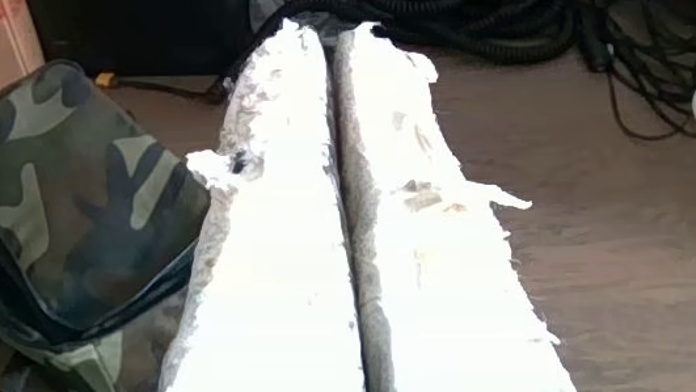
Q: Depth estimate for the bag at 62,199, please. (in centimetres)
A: Close to 75.0 cm.
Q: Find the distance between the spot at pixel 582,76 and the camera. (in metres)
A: About 1.083 m from the camera.
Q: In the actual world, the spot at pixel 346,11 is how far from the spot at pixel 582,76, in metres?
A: 0.305 m or so.
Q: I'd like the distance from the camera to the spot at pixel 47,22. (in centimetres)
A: 103.0 cm or so.
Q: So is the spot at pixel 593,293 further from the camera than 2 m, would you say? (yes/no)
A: no
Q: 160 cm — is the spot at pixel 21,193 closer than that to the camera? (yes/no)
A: yes
